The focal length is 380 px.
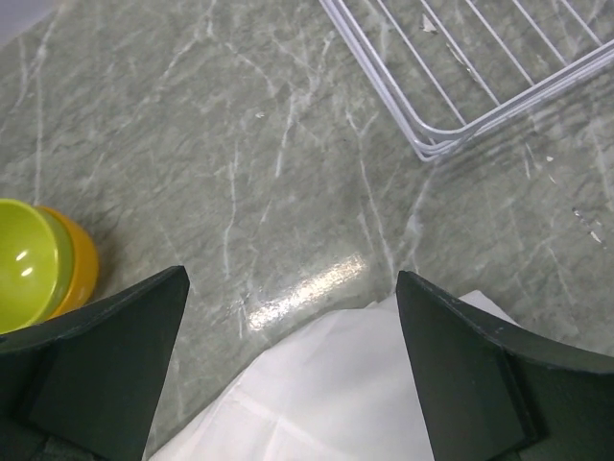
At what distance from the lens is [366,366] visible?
0.262m

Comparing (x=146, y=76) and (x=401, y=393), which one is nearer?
(x=401, y=393)

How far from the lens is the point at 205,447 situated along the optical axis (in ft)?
0.933

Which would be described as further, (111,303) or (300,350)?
(300,350)

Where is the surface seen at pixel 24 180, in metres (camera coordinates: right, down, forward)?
(-0.314, -0.059, 0.415)

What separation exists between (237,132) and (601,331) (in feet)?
1.135

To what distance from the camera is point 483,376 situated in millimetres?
76

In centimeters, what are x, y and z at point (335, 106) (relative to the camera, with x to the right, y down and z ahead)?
(2.8, -11.8, 35.1)

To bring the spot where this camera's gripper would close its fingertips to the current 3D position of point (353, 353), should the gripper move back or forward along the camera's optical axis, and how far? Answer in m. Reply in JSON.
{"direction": "forward", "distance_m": 0.117}

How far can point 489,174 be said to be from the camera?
311 mm

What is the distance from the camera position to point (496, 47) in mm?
328

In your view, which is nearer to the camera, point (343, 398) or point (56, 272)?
point (343, 398)

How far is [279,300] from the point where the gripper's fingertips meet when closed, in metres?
0.186

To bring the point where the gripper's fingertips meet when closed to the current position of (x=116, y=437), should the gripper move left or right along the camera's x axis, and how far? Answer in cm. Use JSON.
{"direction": "left", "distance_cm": 4.3}

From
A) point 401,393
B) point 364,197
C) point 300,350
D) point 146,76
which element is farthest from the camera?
point 146,76

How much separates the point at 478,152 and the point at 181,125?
0.284 metres

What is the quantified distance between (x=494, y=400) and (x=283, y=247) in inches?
10.74

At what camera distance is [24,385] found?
6.5 cm

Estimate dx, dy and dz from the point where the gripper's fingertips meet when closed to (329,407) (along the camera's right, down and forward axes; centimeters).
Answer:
(2.3, 10.6, 11.5)

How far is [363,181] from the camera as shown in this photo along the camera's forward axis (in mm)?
332

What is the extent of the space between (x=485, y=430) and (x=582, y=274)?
0.273m

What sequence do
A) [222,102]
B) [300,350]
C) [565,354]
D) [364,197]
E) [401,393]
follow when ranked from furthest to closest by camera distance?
[222,102] > [364,197] > [300,350] > [401,393] > [565,354]

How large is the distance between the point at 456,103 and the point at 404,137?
5.3 centimetres

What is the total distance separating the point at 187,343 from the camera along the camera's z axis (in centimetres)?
34.1

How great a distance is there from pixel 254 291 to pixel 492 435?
276mm

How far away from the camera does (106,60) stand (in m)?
0.419

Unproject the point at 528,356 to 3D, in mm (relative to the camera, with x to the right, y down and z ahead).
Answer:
(39, 22, 66)
